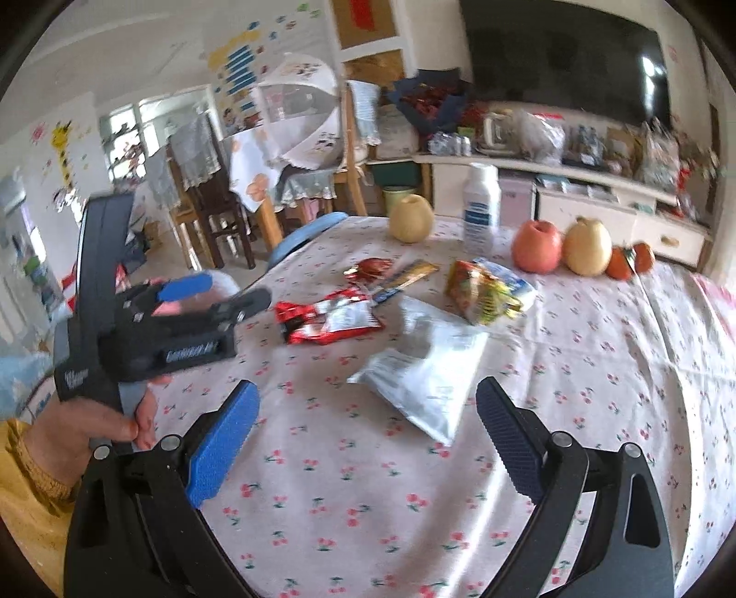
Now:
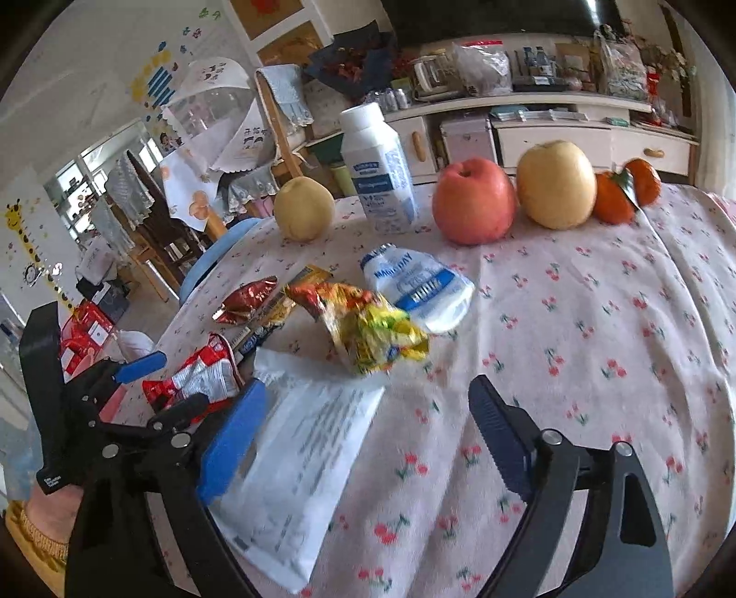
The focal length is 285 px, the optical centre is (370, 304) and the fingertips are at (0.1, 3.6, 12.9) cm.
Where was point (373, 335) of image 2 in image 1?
[498, 297]
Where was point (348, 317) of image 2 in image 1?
[483, 285]
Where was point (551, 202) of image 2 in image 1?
[581, 258]
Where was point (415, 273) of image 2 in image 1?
[505, 277]
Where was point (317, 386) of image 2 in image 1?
[449, 323]
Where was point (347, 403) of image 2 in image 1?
[471, 334]
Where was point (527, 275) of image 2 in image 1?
[563, 295]
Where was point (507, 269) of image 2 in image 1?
[551, 289]
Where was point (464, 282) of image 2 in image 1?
[532, 288]
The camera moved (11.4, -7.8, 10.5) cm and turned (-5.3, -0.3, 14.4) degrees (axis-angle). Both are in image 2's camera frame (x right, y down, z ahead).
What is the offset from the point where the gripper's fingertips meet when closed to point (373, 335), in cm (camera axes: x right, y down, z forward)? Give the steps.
Match in image 1: (498, 297)
Lens distortion: too large to triangulate
Depth ≈ 14.7 cm
Right of the camera = (x - centre x) × depth / focal length = (373 - 370) × 14.7 / 285 = 0.2 cm
Down from the camera = (y - centre y) × depth / focal length = (335 - 304) × 14.7 / 285 = 1.6 cm
Offset = (right, down, depth) - fingertips = (0.2, 1.6, 14.7) - (0.1, 3.6, 12.9) = (0.1, -2.0, 1.8) cm
Between the fingers? no
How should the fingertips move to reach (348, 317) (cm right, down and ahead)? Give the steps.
Match in image 1: (483, 285)
Lens distortion: too large to triangulate
Depth ≈ 15.6 cm
Right of the camera = (x - centre x) × depth / focal length = (348 - 370) × 15.6 / 285 = -1.2 cm
Down from the camera = (y - centre y) × depth / focal length = (317 - 304) × 15.6 / 285 = 0.7 cm
Offset = (right, down, depth) - fingertips = (-1.2, 0.7, 15.6) - (0.1, 3.6, 12.9) = (-1.3, -2.9, 2.7) cm
Between the fingers? no
